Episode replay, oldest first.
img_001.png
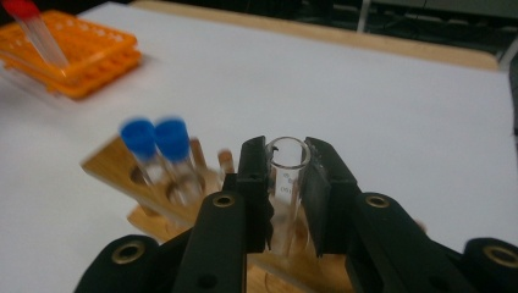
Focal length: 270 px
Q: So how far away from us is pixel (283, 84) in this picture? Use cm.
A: approx. 36.0 centimetres
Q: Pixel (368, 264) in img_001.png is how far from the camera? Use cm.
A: approx. 7.0 centimetres
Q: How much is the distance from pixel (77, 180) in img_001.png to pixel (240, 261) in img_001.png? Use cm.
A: approx. 28.4 centimetres
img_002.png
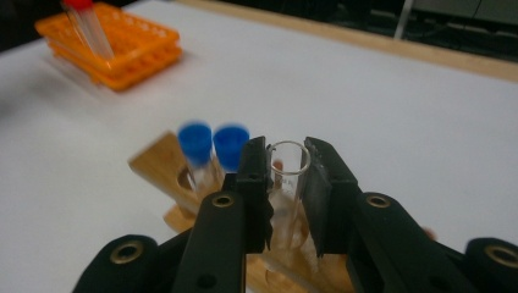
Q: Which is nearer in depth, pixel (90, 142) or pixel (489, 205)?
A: pixel (489, 205)
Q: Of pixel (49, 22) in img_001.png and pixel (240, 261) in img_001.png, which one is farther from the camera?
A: pixel (49, 22) in img_001.png
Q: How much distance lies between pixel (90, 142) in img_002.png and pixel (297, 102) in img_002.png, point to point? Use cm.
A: approx. 25.2 centimetres
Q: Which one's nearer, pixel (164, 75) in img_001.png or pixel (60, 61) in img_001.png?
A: pixel (60, 61) in img_001.png
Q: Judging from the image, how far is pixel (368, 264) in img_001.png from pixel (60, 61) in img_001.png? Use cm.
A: approx. 40.6 centimetres
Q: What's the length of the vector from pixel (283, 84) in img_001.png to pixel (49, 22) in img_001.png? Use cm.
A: approx. 42.8 centimetres
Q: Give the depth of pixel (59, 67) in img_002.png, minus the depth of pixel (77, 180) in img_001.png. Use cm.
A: 16.6 centimetres
